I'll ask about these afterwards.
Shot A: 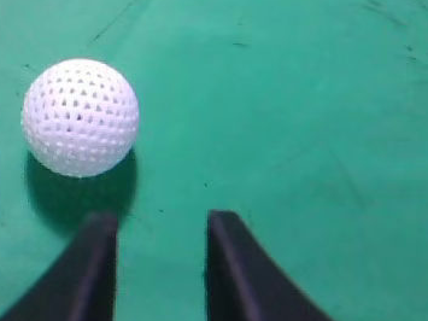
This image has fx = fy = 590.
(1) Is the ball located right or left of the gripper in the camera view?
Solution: left
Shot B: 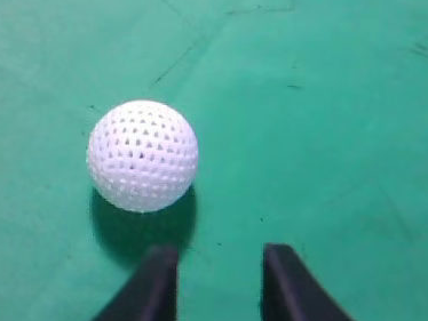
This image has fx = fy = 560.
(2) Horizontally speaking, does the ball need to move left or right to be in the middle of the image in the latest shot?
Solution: right
